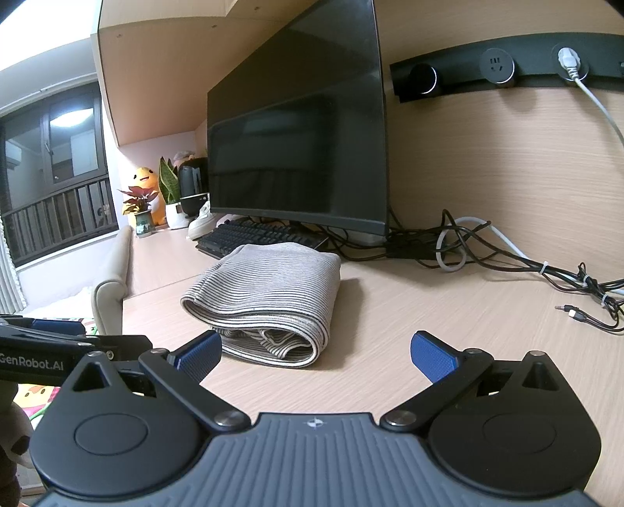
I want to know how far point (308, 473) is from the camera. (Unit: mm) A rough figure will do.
39 mm
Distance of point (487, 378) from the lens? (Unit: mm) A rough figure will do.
74 mm
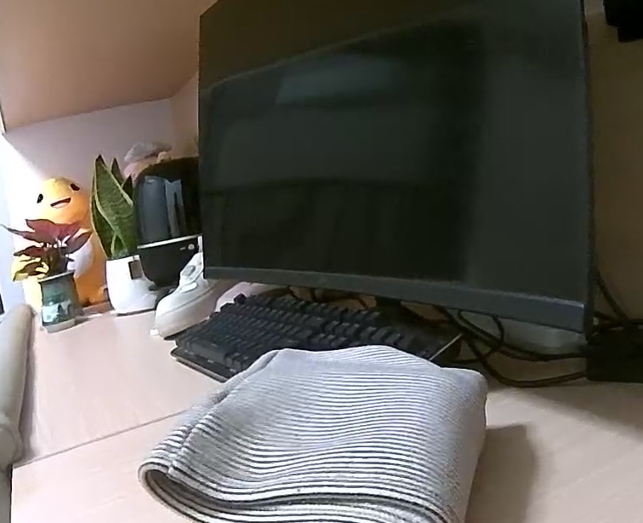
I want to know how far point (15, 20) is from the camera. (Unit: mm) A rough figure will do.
1065 mm
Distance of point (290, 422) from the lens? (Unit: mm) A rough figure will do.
332 mm
